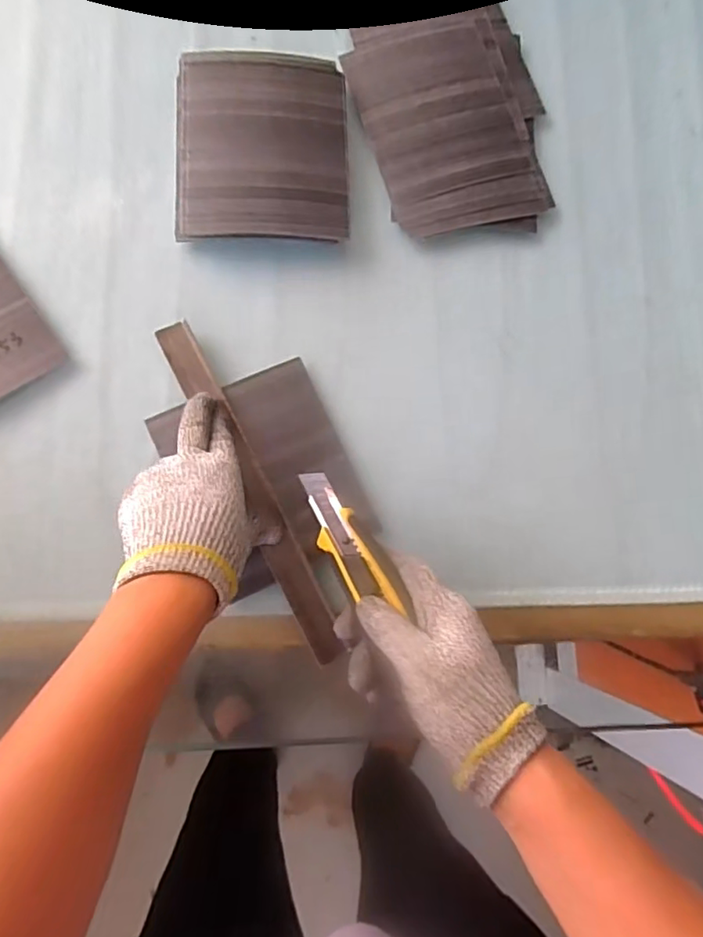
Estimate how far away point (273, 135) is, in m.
0.473
